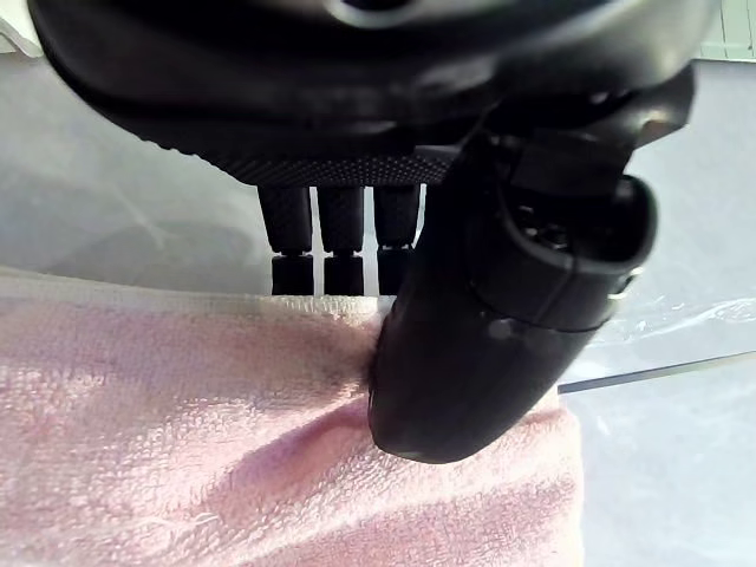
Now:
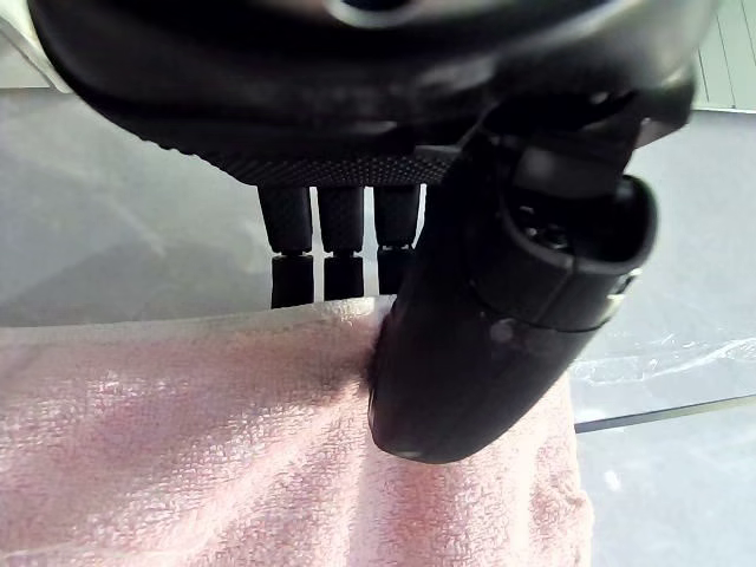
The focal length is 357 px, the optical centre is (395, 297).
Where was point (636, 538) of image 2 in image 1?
[615, 485]
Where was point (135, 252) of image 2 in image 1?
[133, 237]
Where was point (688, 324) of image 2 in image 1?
[678, 287]
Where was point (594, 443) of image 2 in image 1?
[579, 402]
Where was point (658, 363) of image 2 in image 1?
[646, 325]
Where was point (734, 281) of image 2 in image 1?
[728, 243]
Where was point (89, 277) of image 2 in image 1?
[92, 263]
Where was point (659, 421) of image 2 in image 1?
[643, 380]
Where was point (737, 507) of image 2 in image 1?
[716, 458]
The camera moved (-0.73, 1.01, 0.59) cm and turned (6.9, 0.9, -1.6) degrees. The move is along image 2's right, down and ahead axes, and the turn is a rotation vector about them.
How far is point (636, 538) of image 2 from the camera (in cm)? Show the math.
Match in image 1: (615, 485)
Lens distortion: small
With the camera's turn undone = (615, 485) rotated by (-6.9, -0.9, 1.6) degrees = (617, 548)
Parallax in x = 617 - 636 = -19 px
Pixels from centre = 617 - 395 = 222 px
Depth = (focal length × move right - pixels from centre × move ahead) / parallax = (357 × (-0.73) - 222 × 0.59) / (-19) = (-260.61 - 130.98) / (-19) = -391.59 / (-19) = 20.6 cm
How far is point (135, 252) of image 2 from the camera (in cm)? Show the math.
Match in image 1: (133, 237)
Lens distortion: small
With the camera's turn undone = (133, 237) rotated by (-6.9, -0.9, 1.6) degrees = (129, 273)
Parallax in y = 273 - 252 = 21 px
Pixels from centre = 273 - 297 = -24 px
Depth = (focal length × move down - pixels from centre × move ahead) / parallax = (357 × 1.01 - (-24) × 0.59) / 21 = (360.57 - (-14.16)) / 21 = 374.73 / 21 = 17.8 cm
